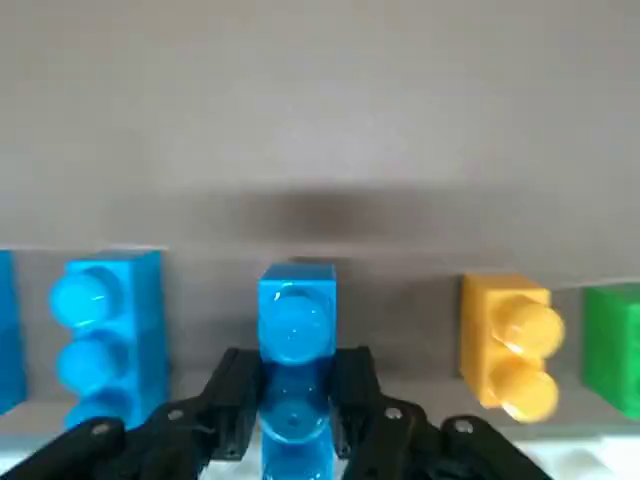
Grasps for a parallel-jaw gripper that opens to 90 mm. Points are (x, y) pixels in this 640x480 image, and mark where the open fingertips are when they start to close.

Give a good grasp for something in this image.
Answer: [[432, 321], [568, 354]]

